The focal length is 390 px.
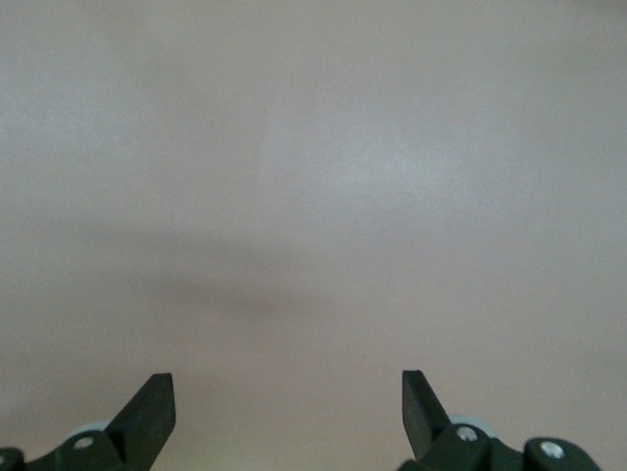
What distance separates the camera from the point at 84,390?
662 millimetres

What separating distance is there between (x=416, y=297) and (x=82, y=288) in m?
0.55

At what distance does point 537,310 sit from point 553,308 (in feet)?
0.09

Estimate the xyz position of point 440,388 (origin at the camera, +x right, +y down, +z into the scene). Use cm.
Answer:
(21.2, 25.6, 64.6)

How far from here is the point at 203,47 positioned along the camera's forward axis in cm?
60.2

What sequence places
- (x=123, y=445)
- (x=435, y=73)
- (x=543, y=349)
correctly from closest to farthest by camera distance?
(x=123, y=445) → (x=435, y=73) → (x=543, y=349)

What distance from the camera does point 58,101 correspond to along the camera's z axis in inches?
24.27

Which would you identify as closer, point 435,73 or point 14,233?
point 435,73

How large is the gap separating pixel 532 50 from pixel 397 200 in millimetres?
307

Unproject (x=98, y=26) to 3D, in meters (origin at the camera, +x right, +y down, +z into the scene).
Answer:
(-0.337, -0.328, 0.603)

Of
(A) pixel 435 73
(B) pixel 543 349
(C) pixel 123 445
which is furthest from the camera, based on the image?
(B) pixel 543 349

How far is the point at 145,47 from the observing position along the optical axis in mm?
604

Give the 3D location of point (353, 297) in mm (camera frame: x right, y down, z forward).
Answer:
(64, 101, 634)

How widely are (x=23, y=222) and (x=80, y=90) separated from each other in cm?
23.8

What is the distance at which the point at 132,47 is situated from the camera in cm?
60.5

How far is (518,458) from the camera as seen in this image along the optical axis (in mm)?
101

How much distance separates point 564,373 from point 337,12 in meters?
0.69

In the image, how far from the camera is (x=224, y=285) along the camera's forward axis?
25.16 inches

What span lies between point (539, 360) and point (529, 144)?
1.157 ft

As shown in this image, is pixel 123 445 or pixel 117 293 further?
pixel 117 293

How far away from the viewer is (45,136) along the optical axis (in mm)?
622

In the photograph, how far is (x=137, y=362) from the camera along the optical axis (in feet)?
2.15

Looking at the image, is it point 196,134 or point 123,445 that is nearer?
point 123,445
